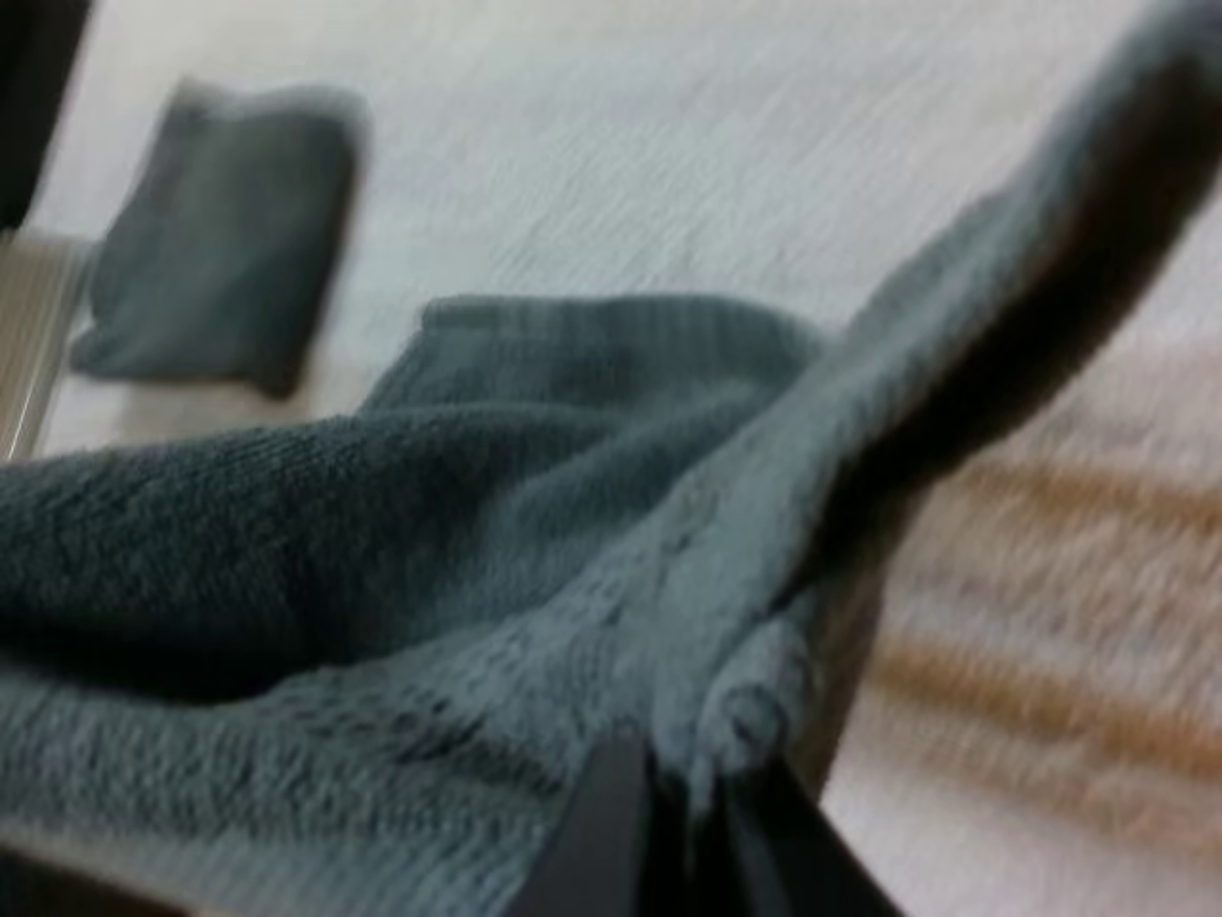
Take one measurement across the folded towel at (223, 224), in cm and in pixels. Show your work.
Real size: about 13.5 cm
Edges: (188, 382), (253, 96)
Size in the image = sqrt((253 - 188)^2 + (382 - 96)^2) = 293 px
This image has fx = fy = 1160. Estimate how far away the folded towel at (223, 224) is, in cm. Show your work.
Distance = focal length * real size / size in the image = 1160 * 13.5 / 293 = 53.4 cm
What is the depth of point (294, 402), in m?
0.492
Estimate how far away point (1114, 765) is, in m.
0.325
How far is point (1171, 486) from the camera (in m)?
0.330
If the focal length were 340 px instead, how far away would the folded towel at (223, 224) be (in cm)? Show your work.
Distance = focal length * real size / size in the image = 340 * 13.5 / 293 = 15.7 cm
